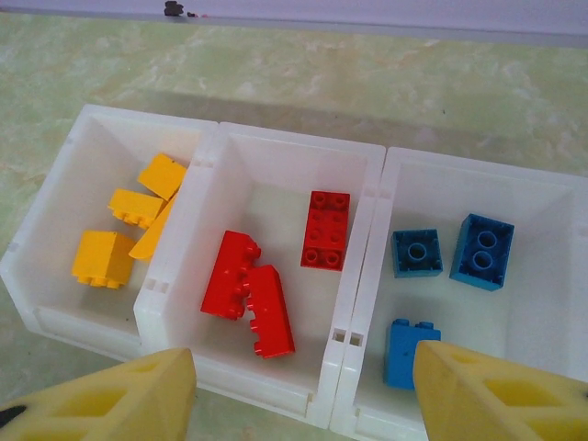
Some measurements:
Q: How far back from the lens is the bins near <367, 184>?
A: Estimated at 22.8 centimeters.
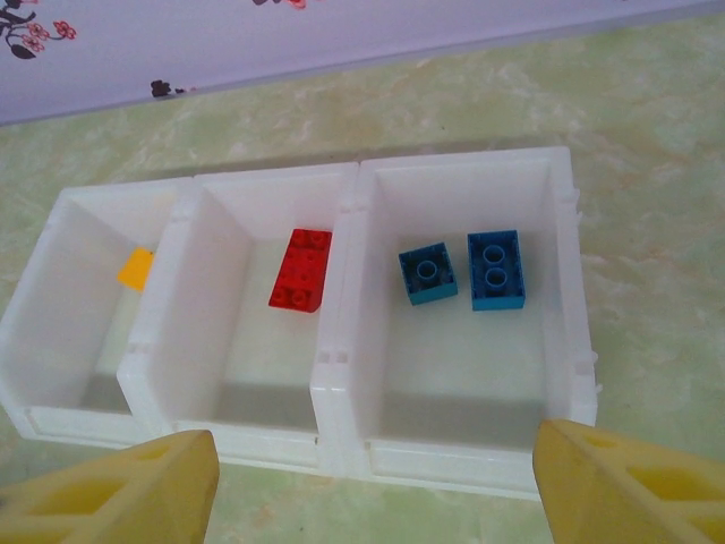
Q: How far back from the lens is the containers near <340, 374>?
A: Estimated at 22.1 centimeters.
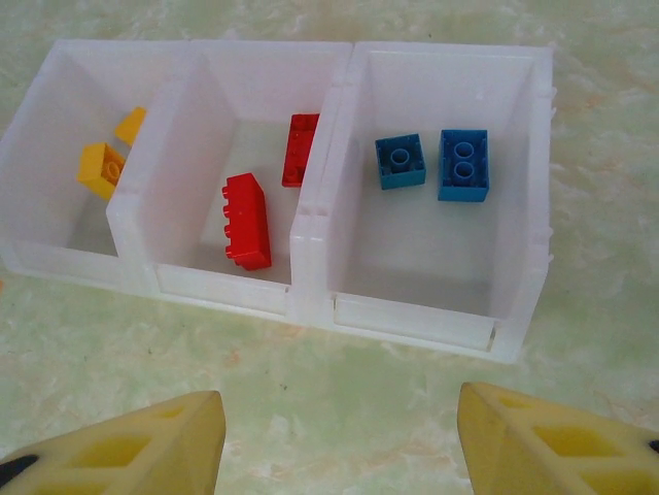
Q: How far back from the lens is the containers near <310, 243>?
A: Estimated at 21.9 centimeters.
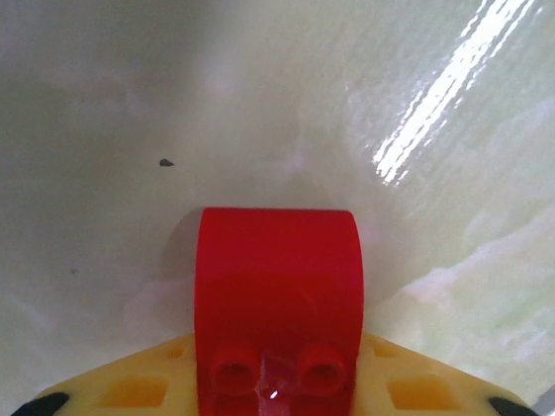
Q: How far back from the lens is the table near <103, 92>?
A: Estimated at 7.2 centimeters.
